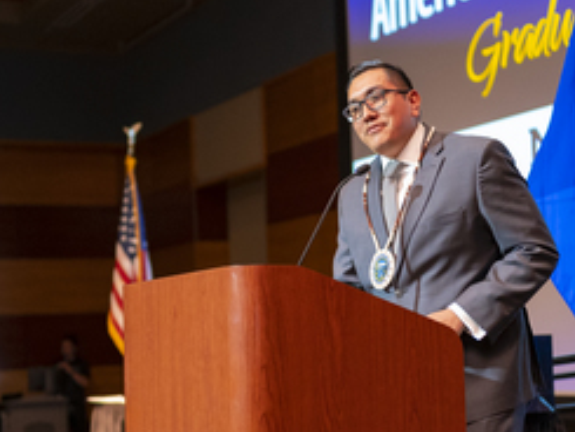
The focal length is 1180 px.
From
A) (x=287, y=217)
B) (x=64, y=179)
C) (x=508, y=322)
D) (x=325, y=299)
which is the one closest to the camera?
(x=325, y=299)

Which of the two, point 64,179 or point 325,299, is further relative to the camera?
point 64,179

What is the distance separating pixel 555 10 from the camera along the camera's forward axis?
18.2ft

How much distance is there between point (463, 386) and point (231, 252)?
352 inches

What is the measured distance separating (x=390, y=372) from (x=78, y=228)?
36.5 feet

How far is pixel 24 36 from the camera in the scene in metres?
11.9

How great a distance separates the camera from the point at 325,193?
881cm

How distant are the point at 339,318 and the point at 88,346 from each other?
11057mm

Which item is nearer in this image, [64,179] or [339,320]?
[339,320]

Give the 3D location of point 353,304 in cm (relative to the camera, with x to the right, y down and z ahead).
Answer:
(11, 14, 192)

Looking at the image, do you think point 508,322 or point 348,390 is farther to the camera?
point 508,322

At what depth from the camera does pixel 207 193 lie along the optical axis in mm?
10998

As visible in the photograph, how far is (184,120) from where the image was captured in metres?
11.1

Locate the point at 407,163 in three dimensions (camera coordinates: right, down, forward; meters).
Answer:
(0.25, -0.11, 2.45)

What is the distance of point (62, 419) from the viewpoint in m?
9.83

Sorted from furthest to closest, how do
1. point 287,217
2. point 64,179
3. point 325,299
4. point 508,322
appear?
1. point 64,179
2. point 287,217
3. point 508,322
4. point 325,299

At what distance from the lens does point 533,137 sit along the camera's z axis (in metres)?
5.67

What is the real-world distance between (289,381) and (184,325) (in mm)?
270

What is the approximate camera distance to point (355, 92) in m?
2.41

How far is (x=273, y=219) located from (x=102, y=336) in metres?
3.91

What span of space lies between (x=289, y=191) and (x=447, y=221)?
22.9 ft

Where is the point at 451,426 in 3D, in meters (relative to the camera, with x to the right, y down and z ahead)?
(0.28, 0.36, 2.02)

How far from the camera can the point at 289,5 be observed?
9198 millimetres
